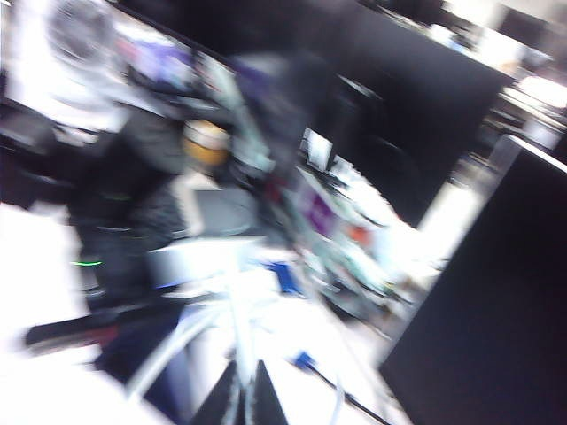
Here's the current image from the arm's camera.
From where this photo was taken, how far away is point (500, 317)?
about 35.6 cm

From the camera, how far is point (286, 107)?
about 102.4 cm

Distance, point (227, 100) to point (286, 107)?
about 25.2 cm

